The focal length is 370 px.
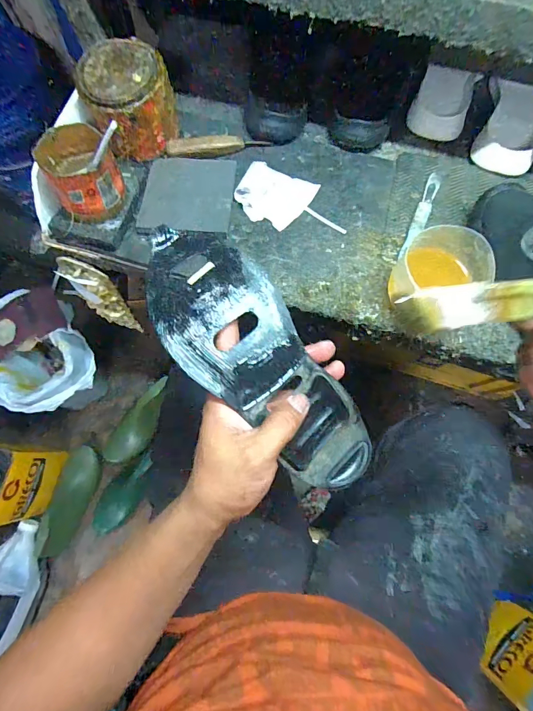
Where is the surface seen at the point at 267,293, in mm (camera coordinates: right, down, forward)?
(1, -48, 283)

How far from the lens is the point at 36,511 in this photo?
88.0 centimetres

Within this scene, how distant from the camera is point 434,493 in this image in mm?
477

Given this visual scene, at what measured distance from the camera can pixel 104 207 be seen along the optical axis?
0.45m

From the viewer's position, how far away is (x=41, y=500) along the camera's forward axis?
88.7cm

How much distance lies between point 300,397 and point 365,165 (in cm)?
38.5

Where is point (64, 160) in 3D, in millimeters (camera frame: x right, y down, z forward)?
(-241, -232, 436)

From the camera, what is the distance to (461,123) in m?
0.52

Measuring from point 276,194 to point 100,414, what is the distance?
30.15 inches

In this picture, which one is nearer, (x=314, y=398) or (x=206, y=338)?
(x=206, y=338)

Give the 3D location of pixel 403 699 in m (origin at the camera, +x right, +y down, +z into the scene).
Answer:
(0.098, 0.246, 0.262)

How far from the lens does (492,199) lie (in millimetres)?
440

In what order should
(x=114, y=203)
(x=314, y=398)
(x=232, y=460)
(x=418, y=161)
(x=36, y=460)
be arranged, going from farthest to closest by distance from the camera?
(x=36, y=460), (x=418, y=161), (x=114, y=203), (x=314, y=398), (x=232, y=460)

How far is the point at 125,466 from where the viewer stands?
1.01m

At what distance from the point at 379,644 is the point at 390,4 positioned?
0.60m

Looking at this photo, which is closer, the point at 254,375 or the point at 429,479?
the point at 254,375

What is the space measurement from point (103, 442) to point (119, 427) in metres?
0.06

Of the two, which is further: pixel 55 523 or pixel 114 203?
pixel 55 523

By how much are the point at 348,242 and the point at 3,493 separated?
2.774 feet

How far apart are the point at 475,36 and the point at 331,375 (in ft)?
1.18

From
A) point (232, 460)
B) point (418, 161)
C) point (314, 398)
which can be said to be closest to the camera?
point (232, 460)

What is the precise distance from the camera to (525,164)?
497 millimetres

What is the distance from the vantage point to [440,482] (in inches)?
19.05
